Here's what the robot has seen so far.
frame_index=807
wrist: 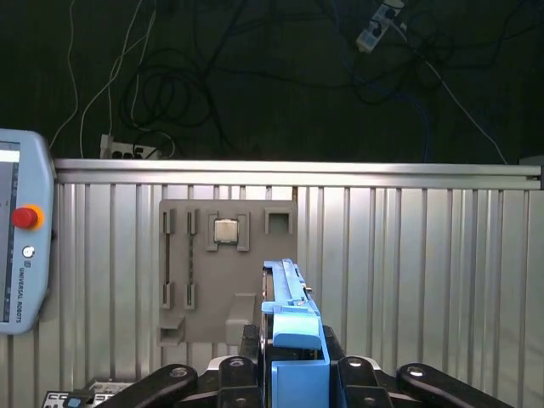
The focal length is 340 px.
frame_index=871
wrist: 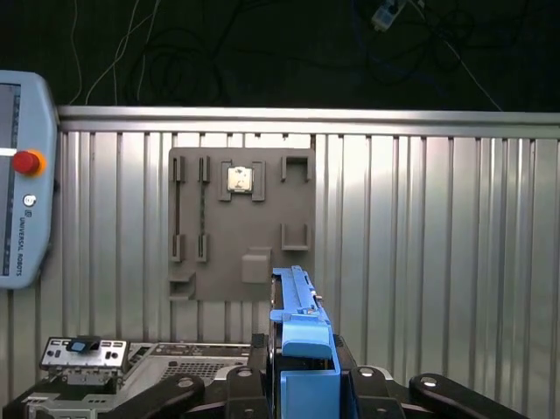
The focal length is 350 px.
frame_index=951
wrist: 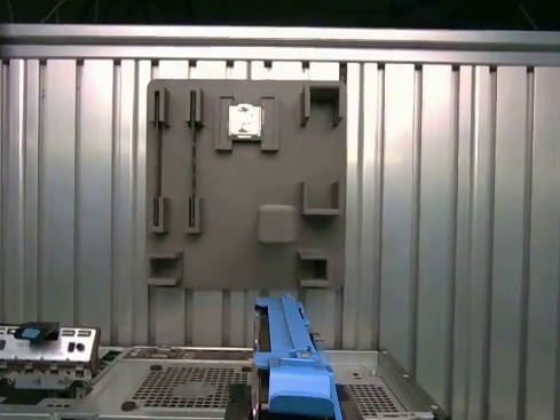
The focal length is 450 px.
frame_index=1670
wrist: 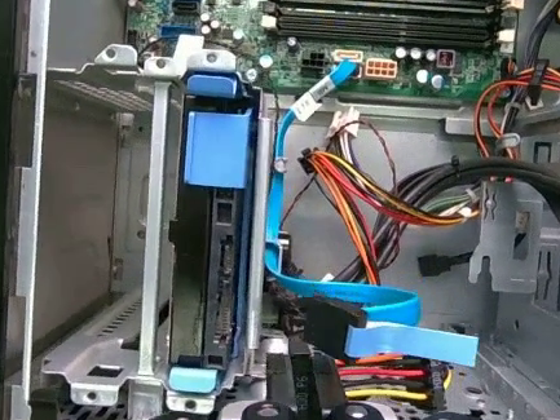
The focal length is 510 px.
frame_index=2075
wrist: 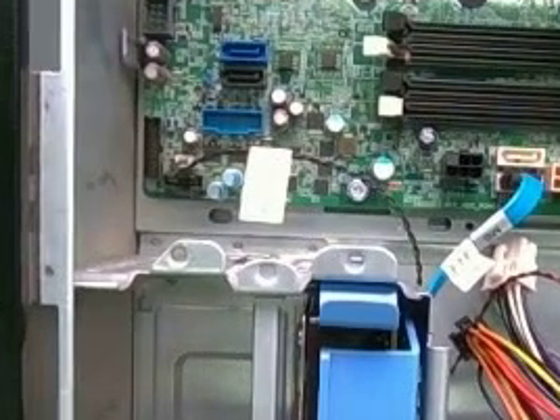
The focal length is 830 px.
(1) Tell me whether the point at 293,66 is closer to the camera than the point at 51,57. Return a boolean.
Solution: false
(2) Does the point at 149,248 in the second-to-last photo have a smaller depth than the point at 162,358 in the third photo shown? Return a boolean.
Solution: true
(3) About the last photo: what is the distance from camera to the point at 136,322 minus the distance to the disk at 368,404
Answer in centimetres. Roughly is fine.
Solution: 16 centimeters
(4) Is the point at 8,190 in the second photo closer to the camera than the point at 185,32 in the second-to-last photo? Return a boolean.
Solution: false
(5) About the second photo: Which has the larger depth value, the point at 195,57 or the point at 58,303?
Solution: the point at 195,57
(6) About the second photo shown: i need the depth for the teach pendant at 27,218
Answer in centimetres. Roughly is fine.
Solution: 46 centimeters
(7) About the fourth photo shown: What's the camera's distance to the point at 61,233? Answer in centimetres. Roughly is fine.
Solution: 25 centimeters
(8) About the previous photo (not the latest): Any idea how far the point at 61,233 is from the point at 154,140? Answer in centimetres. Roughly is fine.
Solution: 10 centimeters
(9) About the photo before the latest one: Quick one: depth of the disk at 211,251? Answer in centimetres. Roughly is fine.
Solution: 19 centimeters
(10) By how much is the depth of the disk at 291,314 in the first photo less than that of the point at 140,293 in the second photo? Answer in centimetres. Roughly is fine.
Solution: 37 centimeters
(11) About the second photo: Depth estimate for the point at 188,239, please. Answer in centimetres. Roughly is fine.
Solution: 49 centimeters
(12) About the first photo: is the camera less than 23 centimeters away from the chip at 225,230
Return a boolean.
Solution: false
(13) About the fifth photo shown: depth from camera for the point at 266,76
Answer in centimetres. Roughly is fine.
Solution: 31 centimeters
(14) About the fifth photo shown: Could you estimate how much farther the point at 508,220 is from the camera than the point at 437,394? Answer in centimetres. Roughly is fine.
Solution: 8 centimeters
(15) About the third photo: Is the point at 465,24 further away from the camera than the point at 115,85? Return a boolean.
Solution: true
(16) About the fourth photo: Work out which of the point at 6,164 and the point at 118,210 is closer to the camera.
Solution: the point at 6,164
